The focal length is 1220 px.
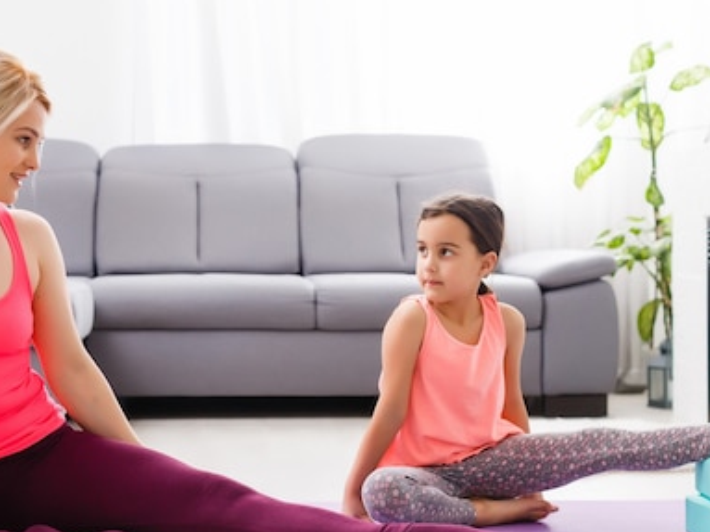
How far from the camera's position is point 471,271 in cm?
244

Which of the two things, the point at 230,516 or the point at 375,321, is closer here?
the point at 230,516

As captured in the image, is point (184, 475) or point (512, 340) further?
point (512, 340)

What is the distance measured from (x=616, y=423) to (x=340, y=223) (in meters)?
1.37

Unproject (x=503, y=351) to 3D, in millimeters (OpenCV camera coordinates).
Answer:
(299, 172, 2472)

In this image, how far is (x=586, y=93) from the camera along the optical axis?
17.0ft

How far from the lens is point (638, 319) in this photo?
4671 mm

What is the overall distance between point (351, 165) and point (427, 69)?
2.15 ft

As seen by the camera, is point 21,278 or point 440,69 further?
point 440,69

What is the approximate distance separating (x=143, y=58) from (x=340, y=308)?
1724 mm

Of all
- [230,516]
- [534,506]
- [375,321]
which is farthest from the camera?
[375,321]

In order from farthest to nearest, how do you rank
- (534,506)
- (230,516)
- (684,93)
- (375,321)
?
(684,93)
(375,321)
(534,506)
(230,516)

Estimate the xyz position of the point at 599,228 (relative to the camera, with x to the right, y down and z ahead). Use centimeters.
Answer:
(104, -16, 518)

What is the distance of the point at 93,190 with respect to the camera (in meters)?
4.72

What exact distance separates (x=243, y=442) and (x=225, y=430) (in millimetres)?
240

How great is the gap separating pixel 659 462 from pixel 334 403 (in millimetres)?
2265

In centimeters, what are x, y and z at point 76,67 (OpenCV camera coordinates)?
(-118, -84, 517)

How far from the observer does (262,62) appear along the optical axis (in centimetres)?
518

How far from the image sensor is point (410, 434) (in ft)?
7.94

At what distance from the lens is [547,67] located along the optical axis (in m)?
5.19

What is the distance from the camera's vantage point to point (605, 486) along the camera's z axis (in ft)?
9.38

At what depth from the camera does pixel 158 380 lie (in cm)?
408

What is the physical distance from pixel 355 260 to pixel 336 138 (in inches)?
22.5
